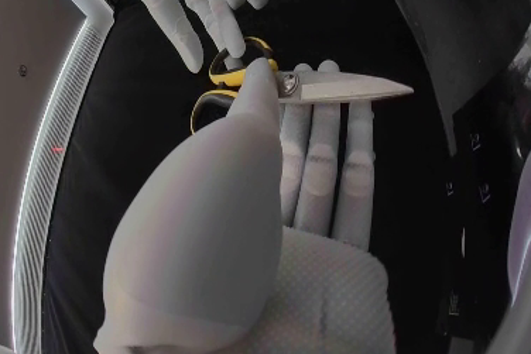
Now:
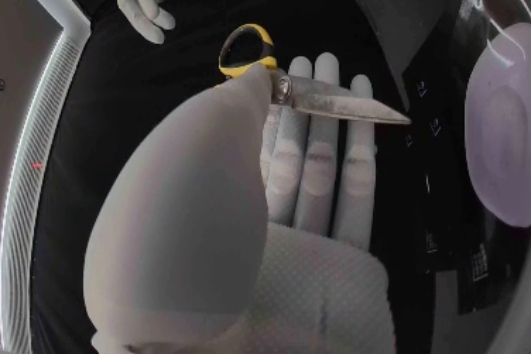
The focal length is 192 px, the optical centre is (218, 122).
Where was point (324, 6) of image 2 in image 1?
[357, 7]
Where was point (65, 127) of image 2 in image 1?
[87, 114]
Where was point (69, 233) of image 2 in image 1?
[86, 220]
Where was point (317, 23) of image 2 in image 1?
[349, 25]
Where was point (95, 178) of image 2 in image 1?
[114, 168]
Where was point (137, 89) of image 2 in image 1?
[159, 82]
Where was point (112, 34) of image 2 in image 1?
[135, 24]
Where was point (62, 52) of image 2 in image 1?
[85, 40]
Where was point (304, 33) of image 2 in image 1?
[335, 34]
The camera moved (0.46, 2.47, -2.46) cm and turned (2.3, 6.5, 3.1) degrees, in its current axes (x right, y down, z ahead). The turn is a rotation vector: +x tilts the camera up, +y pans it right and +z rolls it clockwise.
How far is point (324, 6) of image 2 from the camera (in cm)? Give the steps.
In image 1: (357, 7)
Lens distortion: too large to triangulate
Depth by eye ≈ 56.6 cm
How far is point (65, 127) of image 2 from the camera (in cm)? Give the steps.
In image 1: (87, 114)
Lens distortion: too large to triangulate
Depth by eye ≈ 101.7 cm
